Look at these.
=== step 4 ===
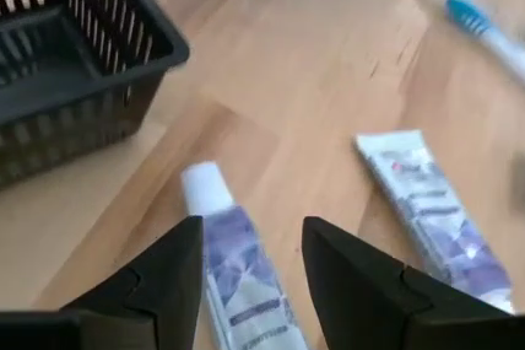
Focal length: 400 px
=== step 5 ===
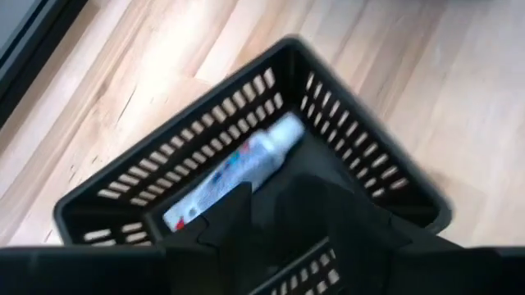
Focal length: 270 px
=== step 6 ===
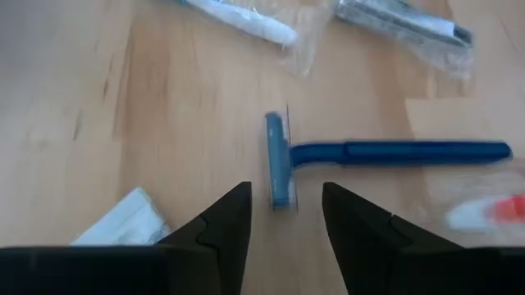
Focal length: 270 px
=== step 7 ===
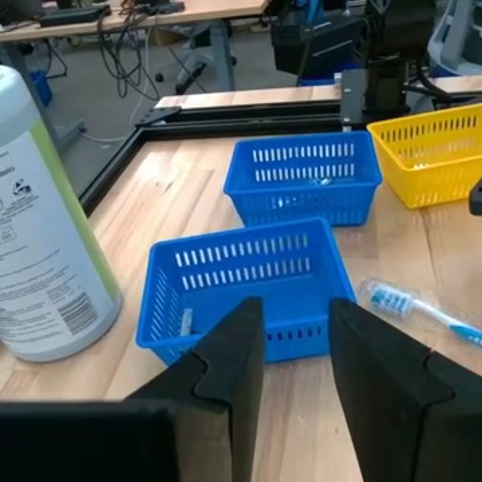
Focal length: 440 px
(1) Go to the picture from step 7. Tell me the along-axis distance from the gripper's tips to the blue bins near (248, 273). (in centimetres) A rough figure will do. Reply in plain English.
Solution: The axial distance from the jaws to the blue bins near (248, 273) is 26 centimeters.
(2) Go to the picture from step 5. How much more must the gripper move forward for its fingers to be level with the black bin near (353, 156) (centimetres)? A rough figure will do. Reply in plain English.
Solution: Looking down the gripper's axis, the fingertips are behind the black bin near (353, 156) by 4 centimeters.
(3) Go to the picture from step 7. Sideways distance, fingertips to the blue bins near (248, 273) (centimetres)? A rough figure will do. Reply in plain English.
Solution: The left-right offset of the blue bins near (248, 273) with respect to the end effector is 2 centimeters left.
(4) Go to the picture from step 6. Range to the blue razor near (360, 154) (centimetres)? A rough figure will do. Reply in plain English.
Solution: The camera depth at the blue razor near (360, 154) is 12 centimeters.
